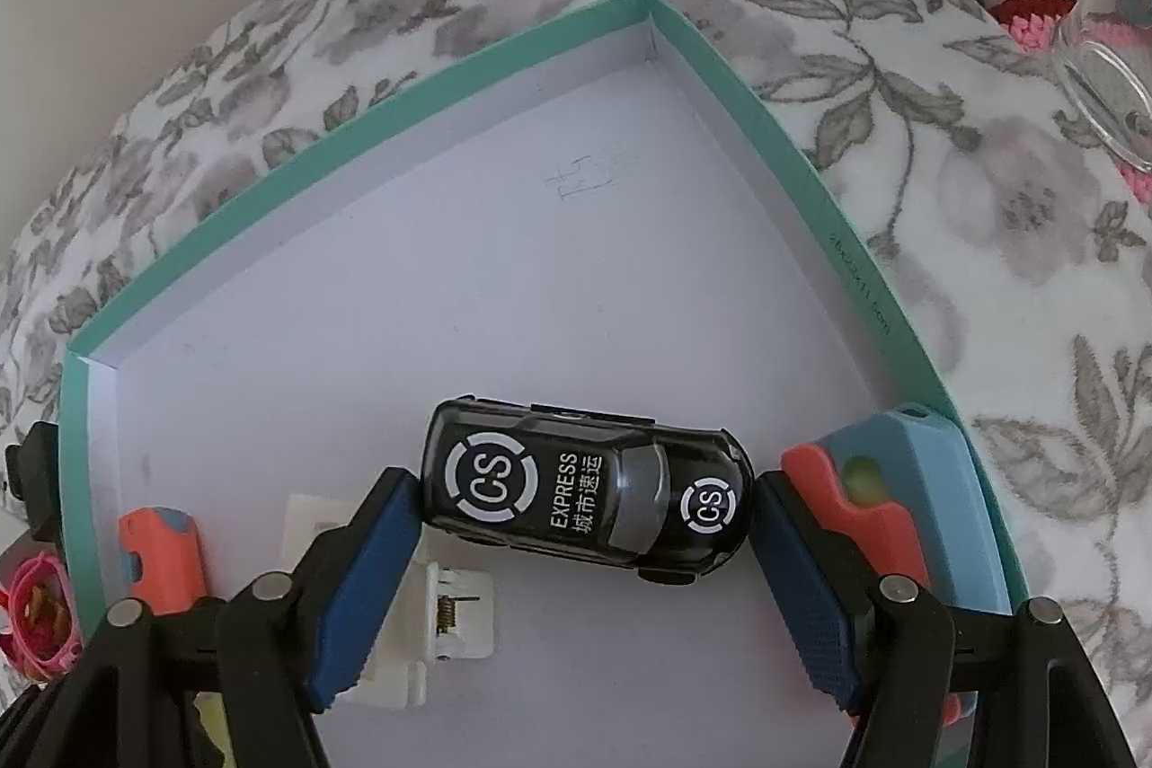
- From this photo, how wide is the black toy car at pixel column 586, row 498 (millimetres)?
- 30 millimetres
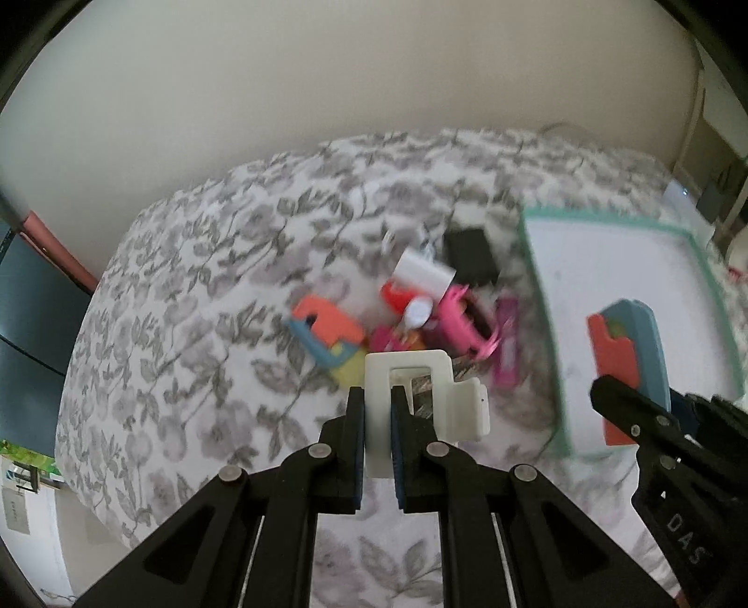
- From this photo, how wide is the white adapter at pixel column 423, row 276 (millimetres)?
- 27 millimetres
